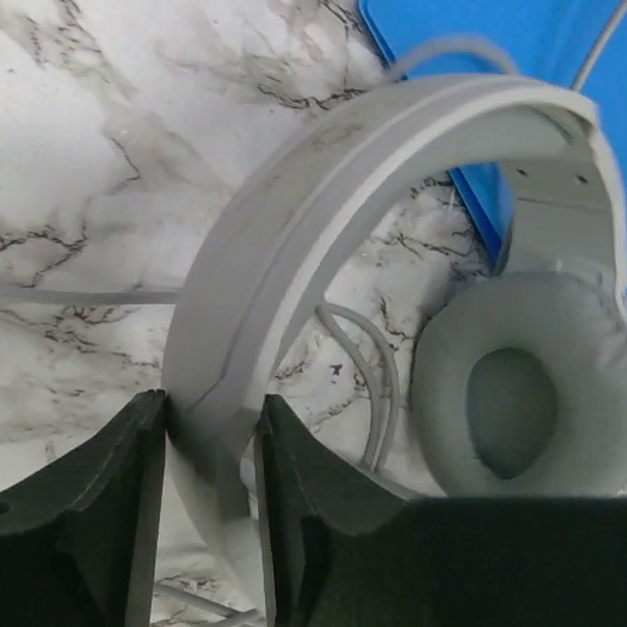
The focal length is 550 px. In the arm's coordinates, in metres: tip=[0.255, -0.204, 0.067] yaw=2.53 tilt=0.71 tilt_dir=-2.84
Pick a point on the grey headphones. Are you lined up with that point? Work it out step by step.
Grey headphones: pixel (556, 333)
Spot straight below the gripper: (145, 342)
Gap right in the image: about 0.130 m
Gap up in the image: about 0.002 m
Image right, in the arm's axes = (cos(yaw), sin(yaw)) = (cos(2.53), sin(2.53)) = (-0.819, 0.574)
Image up, in the arm's axes = (-sin(yaw), cos(yaw)) = (-0.574, -0.819)
Move = gap right * image right + gap up * image up = 0.130 * (-0.819, 0.574) + 0.002 * (-0.574, -0.819) = (-0.108, 0.073) m
Goal = tip + move = (0.255, -0.204) + (-0.108, 0.073) = (0.147, -0.131) m
Distance to move = sqrt((-0.108)^2 + 0.073^2) = 0.130 m
Lined up (within 0.02 m)? 0.130 >= 0.02, so no
